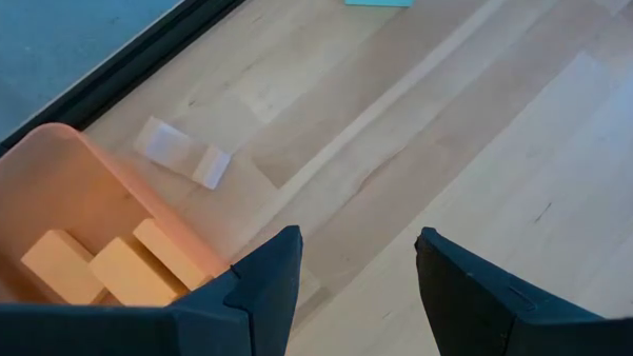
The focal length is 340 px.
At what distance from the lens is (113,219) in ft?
0.90

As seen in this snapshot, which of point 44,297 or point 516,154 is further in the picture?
point 516,154

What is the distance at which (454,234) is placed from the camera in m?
0.28

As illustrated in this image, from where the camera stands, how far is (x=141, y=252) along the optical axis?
0.24 meters

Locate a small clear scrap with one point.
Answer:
(181,155)

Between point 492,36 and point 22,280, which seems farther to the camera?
point 492,36

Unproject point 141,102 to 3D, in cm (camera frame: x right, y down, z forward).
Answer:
(-14.8, -6.4, 29.4)

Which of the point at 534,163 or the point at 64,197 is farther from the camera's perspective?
the point at 534,163

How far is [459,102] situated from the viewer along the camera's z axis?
0.986 ft

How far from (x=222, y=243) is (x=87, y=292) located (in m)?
0.10

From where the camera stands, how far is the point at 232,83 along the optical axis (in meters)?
0.30

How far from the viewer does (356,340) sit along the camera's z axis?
0.868 feet

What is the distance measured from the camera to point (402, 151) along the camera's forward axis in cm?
29.2

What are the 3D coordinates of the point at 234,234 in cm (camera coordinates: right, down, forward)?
(-6.6, 4.6, 27.7)

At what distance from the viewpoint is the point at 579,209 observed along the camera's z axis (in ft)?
0.94

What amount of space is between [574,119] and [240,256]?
318mm

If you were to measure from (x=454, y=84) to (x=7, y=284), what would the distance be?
0.39 m

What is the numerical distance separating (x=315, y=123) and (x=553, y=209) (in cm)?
21.8
